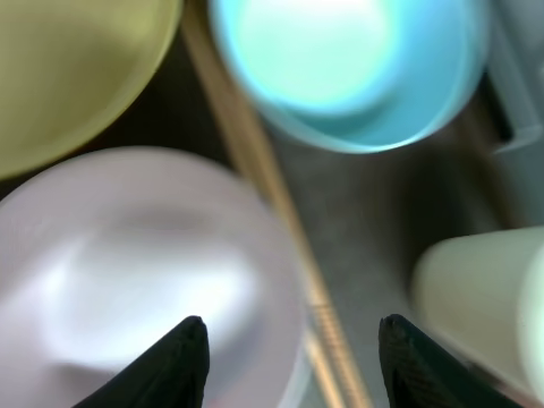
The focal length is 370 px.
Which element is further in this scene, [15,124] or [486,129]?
[486,129]

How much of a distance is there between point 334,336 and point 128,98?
0.152 m

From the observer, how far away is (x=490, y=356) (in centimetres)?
14.5

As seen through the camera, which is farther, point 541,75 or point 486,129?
point 486,129

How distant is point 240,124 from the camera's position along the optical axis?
0.188 meters

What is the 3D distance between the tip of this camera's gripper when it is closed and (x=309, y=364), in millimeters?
108

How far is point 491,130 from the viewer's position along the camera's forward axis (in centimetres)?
20.4

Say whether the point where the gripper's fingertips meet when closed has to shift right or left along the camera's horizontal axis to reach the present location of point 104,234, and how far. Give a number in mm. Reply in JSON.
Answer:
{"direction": "left", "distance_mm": 76}

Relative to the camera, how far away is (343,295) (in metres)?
0.195

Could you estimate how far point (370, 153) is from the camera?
20.2 cm

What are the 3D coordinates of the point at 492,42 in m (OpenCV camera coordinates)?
(0.114, -0.084, 0.183)

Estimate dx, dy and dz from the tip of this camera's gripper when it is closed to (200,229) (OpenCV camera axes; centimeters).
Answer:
(-3.6, -2.2, 7.2)

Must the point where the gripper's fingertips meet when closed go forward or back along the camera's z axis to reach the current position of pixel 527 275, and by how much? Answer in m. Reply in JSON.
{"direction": "forward", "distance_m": 0.029}

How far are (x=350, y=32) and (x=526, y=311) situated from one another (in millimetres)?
159

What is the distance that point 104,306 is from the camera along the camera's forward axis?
0.545 feet

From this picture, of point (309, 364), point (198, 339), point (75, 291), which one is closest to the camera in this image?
point (198, 339)

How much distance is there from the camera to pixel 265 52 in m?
0.187

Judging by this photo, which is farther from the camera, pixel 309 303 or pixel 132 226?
pixel 309 303

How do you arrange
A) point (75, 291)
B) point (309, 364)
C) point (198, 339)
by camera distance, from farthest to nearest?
1. point (309, 364)
2. point (75, 291)
3. point (198, 339)

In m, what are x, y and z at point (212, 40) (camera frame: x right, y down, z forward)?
(-0.030, -0.082, 0.186)

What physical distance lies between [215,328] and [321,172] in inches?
3.71

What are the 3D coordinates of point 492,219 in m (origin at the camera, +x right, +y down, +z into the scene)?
(0.133, 0.009, 0.214)

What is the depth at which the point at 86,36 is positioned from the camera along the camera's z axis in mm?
173

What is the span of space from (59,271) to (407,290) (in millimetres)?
173

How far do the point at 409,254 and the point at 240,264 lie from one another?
98mm

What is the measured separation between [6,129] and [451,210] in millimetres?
228

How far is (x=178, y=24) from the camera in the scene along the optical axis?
0.602 feet
